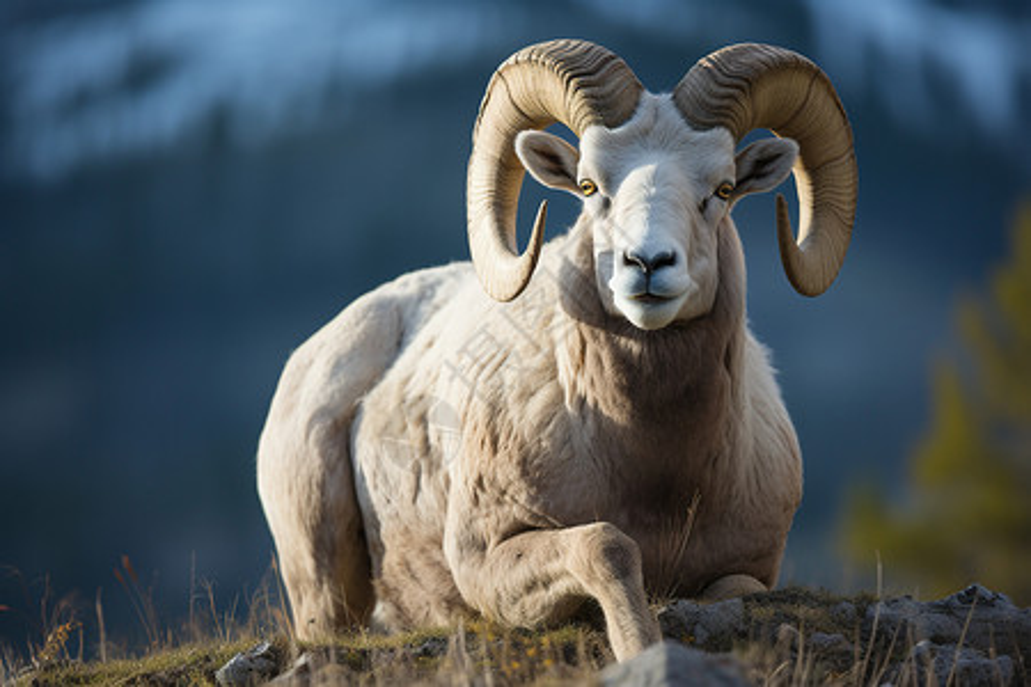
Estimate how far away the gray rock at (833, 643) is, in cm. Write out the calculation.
Edge pixels: (807, 642), (852, 645)
Real size ≈ 23.0 cm
Size in pixels = √((852 − 807)² + (645 − 642)²) = 45 px
Focal length ≈ 2230 px
Distance from the camera = focal length × real size / size in pixels = 2230 × 23.0 / 45 = 1139.8 cm
